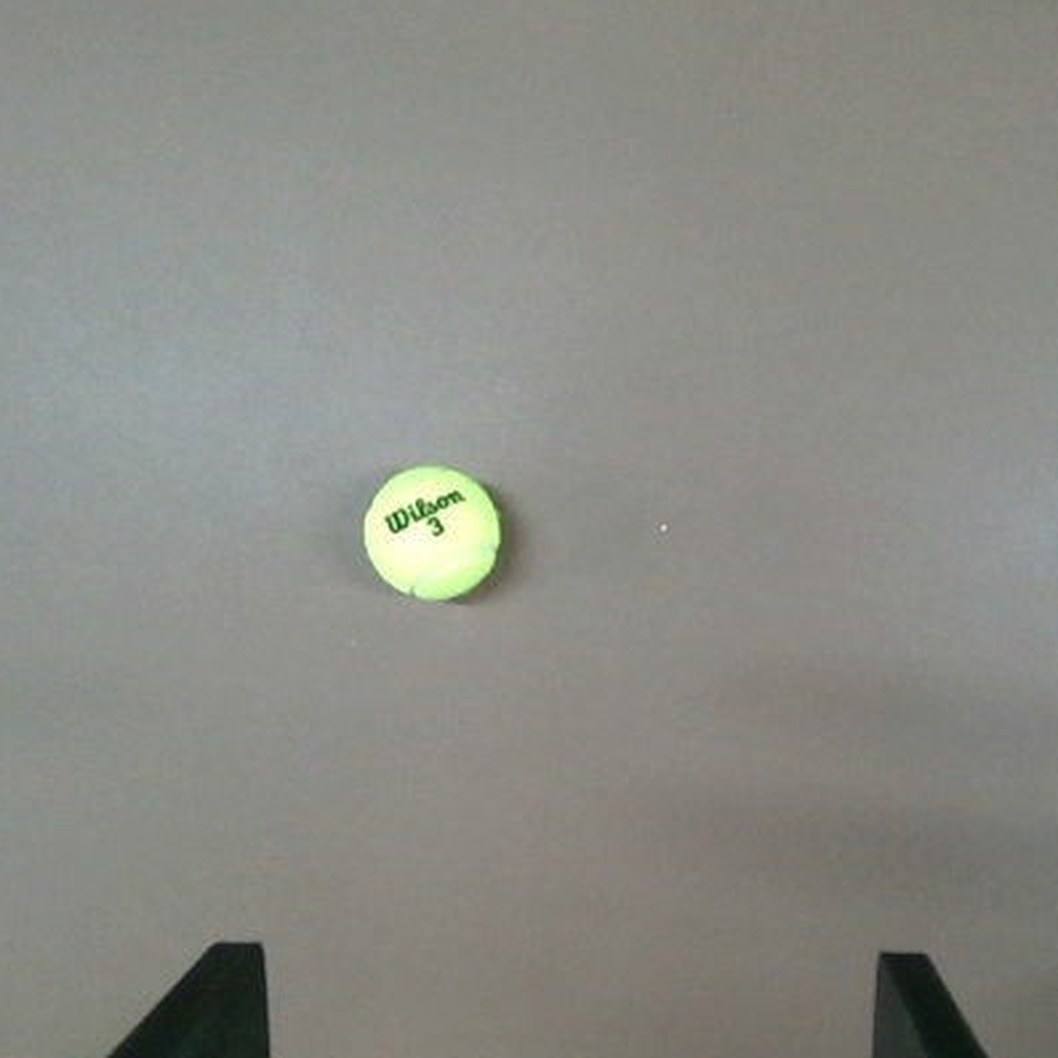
Operator: Would the ball @ (x=430, y=529) go between two walls 3 cm apart?
1) No
2) Yes
Robot: 1) No
Operator: From this vantage point, how far off is the ball @ (x=430, y=529)?
1) 51.0 cm
2) 22.0 cm
3) 33.5 cm
4) 14.4 cm
Robot: 1) 51.0 cm
